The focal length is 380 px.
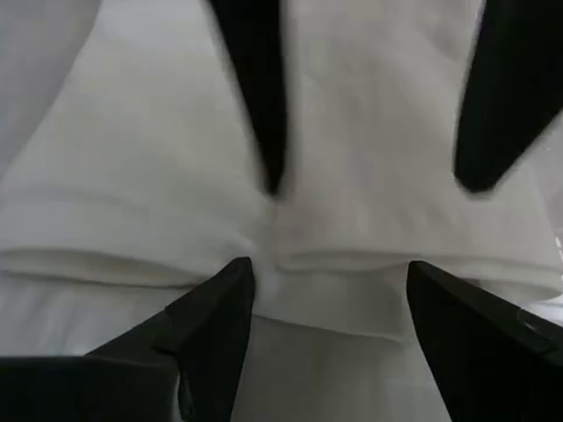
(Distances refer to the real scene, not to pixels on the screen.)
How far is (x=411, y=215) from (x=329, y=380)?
0.063 meters

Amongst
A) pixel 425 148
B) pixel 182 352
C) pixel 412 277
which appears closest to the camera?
pixel 182 352

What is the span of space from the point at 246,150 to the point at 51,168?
2.40 inches

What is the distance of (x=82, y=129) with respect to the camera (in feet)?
0.402

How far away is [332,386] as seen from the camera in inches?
4.22

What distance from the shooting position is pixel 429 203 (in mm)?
138

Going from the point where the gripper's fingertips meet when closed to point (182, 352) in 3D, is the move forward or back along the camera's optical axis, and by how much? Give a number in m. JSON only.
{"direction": "back", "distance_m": 0.048}

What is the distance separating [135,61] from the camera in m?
0.135

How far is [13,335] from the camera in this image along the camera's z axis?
9.7 centimetres

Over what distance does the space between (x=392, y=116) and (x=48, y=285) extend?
0.128 m

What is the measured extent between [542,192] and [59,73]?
0.619ft

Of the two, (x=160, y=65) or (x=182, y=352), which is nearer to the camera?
(x=182, y=352)

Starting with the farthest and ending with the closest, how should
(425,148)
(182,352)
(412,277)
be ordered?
1. (425,148)
2. (412,277)
3. (182,352)

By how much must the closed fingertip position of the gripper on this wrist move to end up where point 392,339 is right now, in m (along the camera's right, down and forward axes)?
(0.022, 0.021, 0.010)

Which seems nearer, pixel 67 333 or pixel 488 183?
pixel 488 183

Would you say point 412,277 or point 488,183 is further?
point 412,277

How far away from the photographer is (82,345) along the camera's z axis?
10.1cm

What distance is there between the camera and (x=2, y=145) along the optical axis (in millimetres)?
117

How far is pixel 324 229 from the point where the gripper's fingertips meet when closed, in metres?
0.021

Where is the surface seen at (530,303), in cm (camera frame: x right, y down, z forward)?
(9.0, 3.3, 13.3)

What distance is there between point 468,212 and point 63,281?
137 millimetres

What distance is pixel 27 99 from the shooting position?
125 millimetres

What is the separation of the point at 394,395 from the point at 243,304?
0.055m

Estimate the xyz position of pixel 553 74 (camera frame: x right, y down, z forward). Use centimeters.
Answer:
(4.0, -2.0, 5.5)

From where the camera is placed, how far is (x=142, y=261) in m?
0.112

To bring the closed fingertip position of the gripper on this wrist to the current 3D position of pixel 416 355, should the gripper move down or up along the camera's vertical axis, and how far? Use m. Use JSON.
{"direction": "down", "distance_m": 0.026}

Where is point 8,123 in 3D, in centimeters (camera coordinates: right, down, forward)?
(-8.5, -2.7, 12.1)
